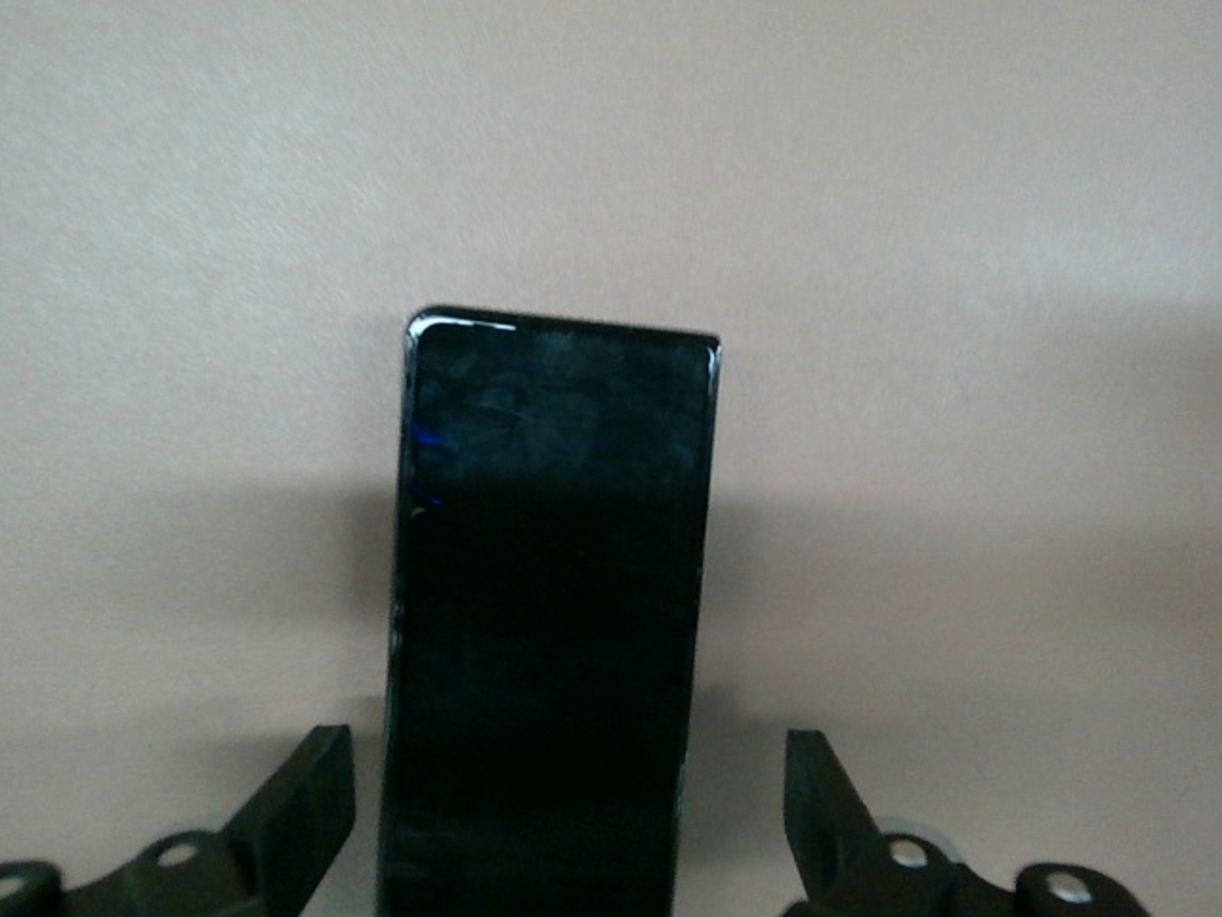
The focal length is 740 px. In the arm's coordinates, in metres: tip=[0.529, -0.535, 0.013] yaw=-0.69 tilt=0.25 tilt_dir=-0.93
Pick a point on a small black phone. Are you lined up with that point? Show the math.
Small black phone: at (558, 449)
Going straight down, the gripper lands at: (570, 746)
Error right in the image ~ -0.003 m
Error up in the image ~ 0.069 m
Image right, in the arm's axes = (cos(yaw), sin(yaw)) = (cos(-0.69), sin(-0.69)) = (0.771, -0.637)
Image up, in the arm's axes = (-sin(yaw), cos(yaw)) = (0.637, 0.771)
Move = error right * image right + error up * image up = -0.003 * (0.771, -0.637) + 0.069 * (0.637, 0.771) = (0.042, 0.055) m
New position = tip + move = (0.529, -0.535) + (0.042, 0.055) = (0.571, -0.480) m
Distance to move = sqrt(0.042**2 + 0.055**2) = 0.069 m
Lined up (within 0.02 m)? 0.069 >= 0.02, so no
